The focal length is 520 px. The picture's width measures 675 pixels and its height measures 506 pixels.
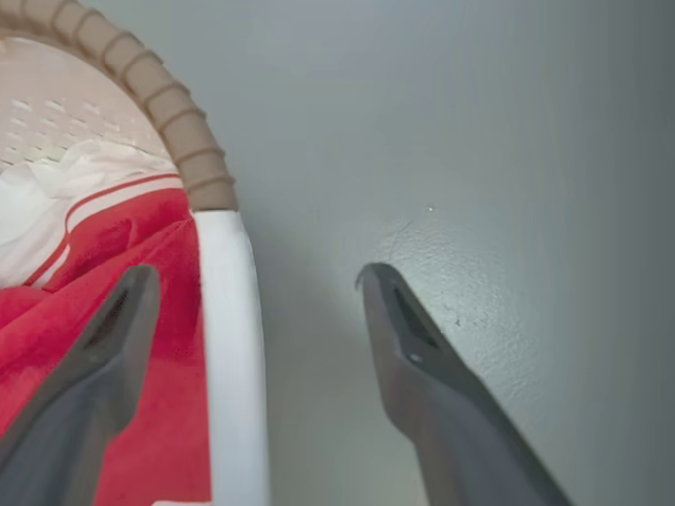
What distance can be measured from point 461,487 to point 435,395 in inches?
0.55

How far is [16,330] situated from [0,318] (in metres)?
0.027

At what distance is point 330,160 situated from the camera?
0.248m

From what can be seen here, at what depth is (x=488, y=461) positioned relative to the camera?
0.071 meters

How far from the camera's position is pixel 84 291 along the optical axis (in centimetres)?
18.4

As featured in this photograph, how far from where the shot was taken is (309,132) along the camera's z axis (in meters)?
0.247

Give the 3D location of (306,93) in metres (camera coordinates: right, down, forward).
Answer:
(-0.015, -0.076, 0.246)

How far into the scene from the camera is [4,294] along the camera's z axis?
214mm

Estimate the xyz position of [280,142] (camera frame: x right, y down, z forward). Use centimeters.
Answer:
(-2.7, -5.3, 24.2)

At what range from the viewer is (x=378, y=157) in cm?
25.0

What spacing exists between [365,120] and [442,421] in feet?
0.631

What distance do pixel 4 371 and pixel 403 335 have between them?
189 millimetres

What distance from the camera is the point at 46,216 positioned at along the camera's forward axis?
0.233 m

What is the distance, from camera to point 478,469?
0.232 ft

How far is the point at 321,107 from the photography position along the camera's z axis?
0.813 feet

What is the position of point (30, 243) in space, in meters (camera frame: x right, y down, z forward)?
(-0.153, -0.005, 0.236)
